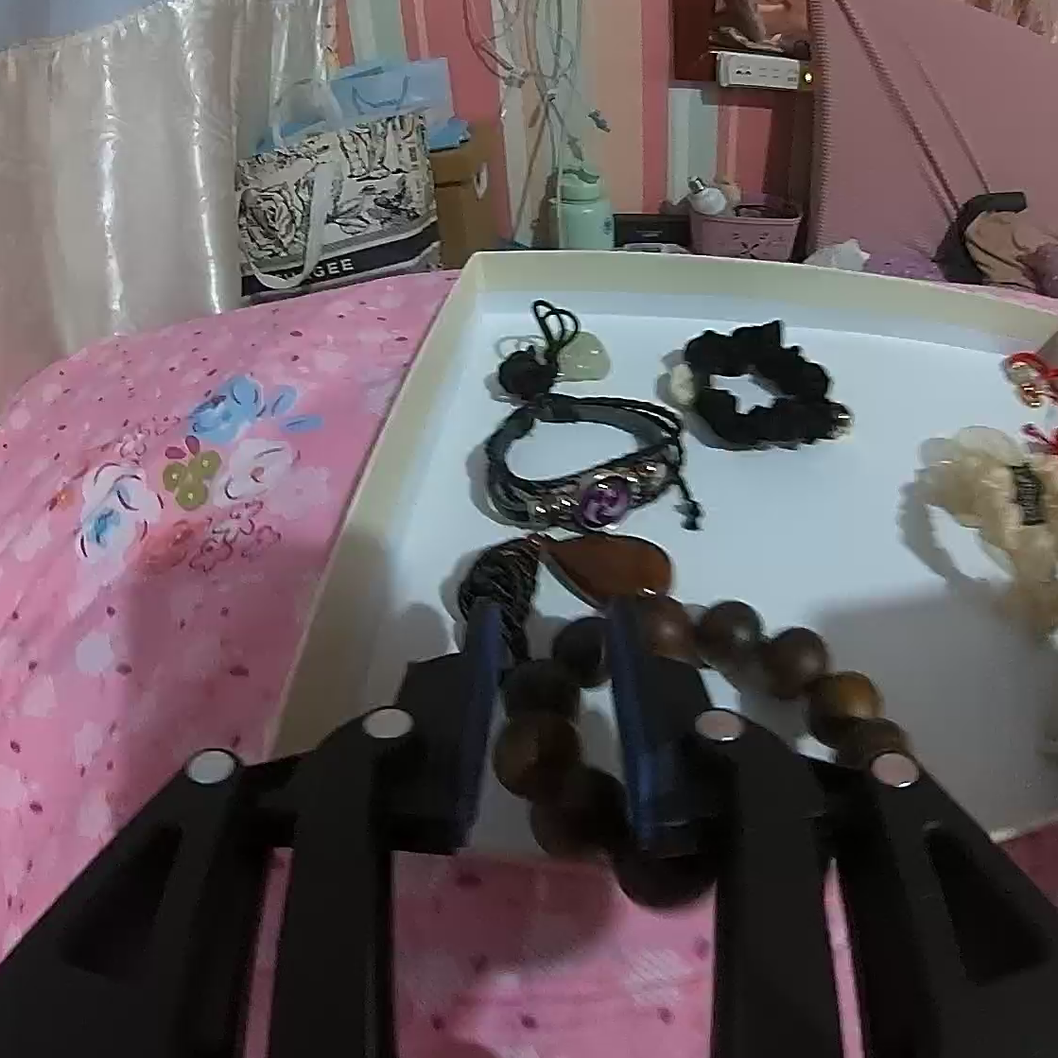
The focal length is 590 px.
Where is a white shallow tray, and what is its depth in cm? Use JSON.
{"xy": [822, 537], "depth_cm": 17.8}
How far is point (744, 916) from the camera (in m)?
0.04
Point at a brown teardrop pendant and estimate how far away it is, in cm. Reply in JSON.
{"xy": [606, 567], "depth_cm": 16.5}
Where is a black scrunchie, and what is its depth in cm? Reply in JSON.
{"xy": [800, 418], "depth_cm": 19.8}
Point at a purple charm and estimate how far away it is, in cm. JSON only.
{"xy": [606, 498], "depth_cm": 17.8}
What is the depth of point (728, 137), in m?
0.89
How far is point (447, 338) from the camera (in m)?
0.23
